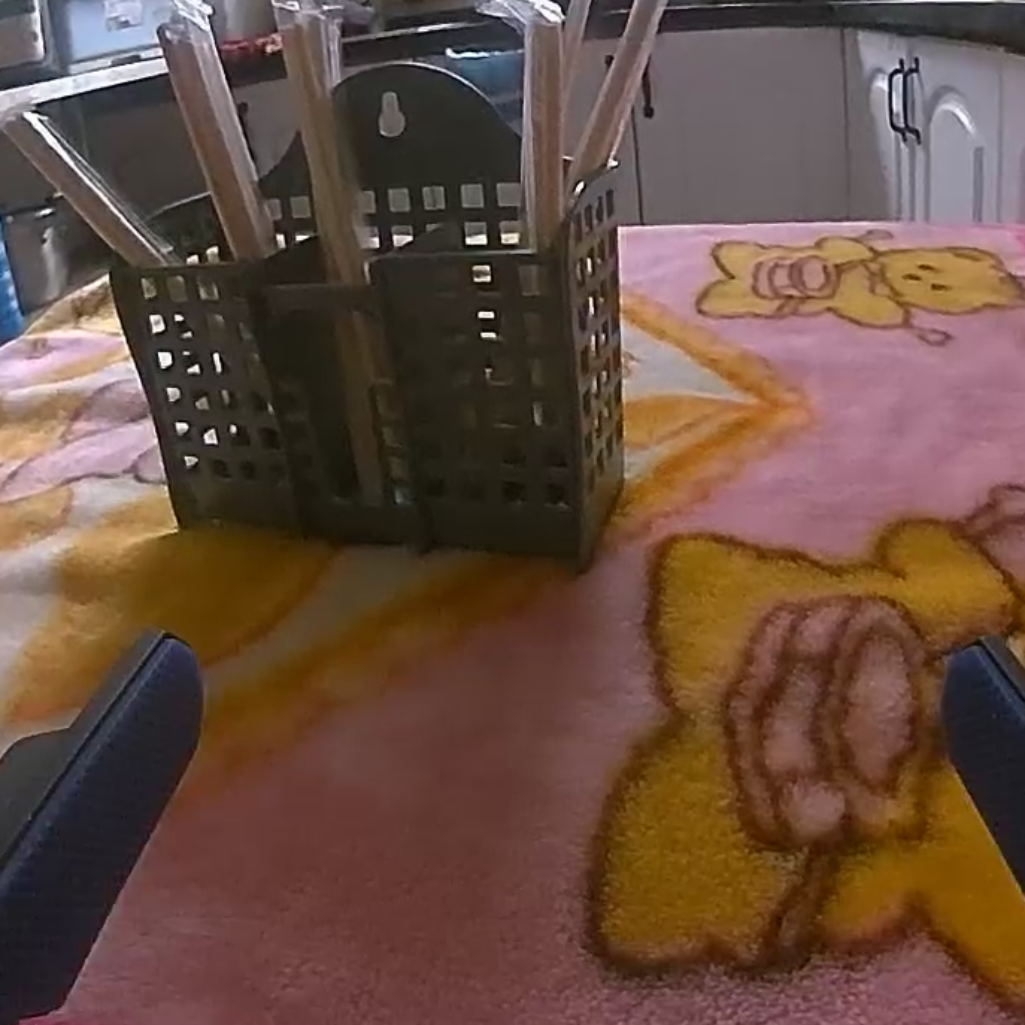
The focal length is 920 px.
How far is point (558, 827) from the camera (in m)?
0.199
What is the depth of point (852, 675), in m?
0.235
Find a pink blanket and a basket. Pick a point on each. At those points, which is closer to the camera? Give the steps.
Pink blanket: pixel (560, 943), depth ≈ 16.8 cm
Basket: pixel (493, 399), depth ≈ 28.6 cm
Compare the depths: 16.8 < 28.6
Answer: pink blanket
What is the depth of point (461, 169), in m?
0.334
